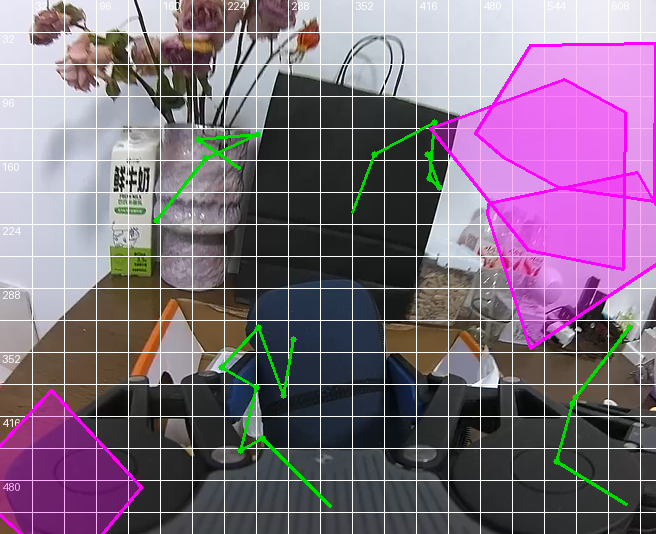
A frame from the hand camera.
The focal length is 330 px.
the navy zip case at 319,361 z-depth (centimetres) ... 13.5
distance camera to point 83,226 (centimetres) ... 51.7
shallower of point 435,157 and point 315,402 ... point 315,402
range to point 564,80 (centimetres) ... 46.6
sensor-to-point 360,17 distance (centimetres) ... 42.6
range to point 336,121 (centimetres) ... 39.9
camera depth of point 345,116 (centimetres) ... 39.8
